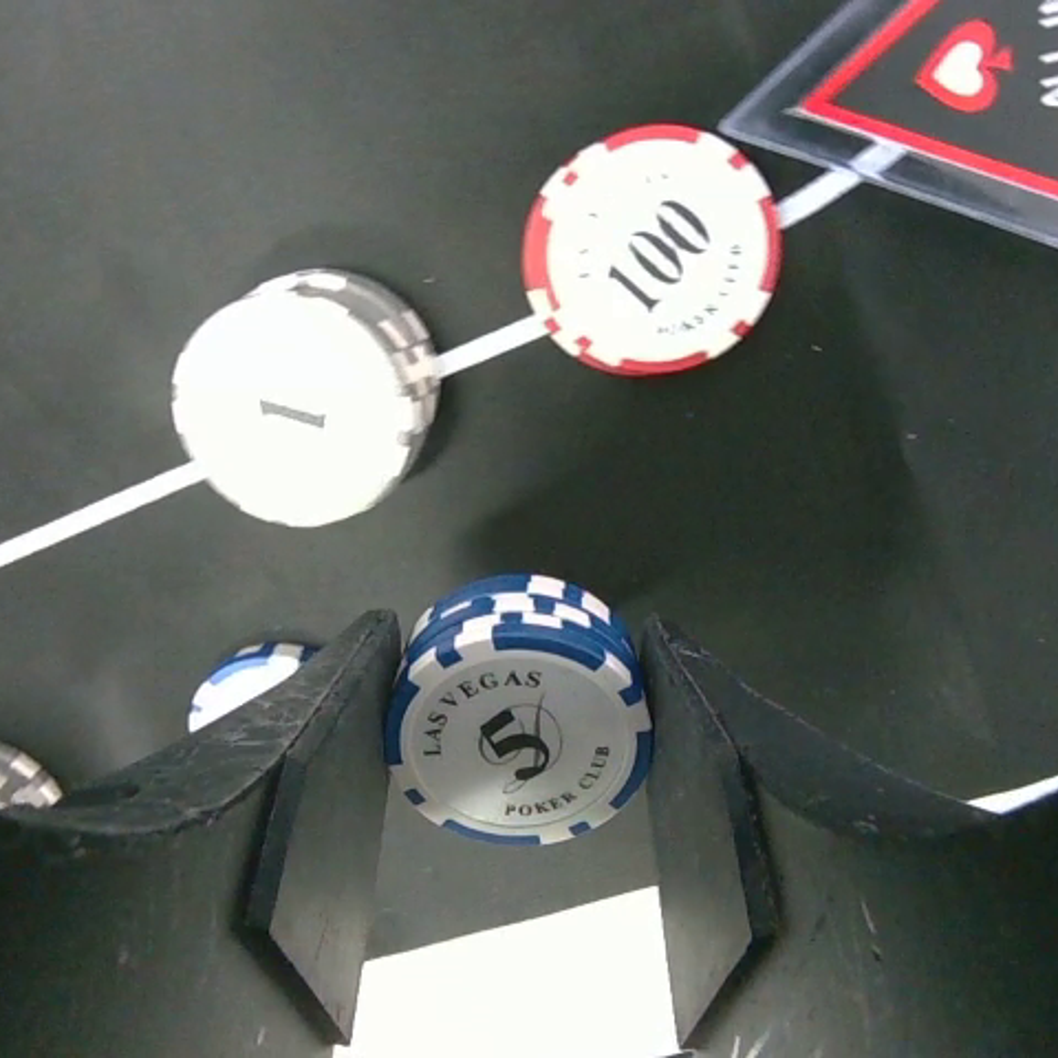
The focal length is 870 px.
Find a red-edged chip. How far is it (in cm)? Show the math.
Location: (653, 241)
Edge pixels: (523, 251), (779, 251)
Apparent span = 779 - 523 = 256 px
Real span ≈ 4.2 cm
Depth = focal length · real span / apparent span = 870 · 4.2 / 256 = 14.3 cm
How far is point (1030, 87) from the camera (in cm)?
12.8
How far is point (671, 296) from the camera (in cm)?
14.6
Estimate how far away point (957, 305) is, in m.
0.149
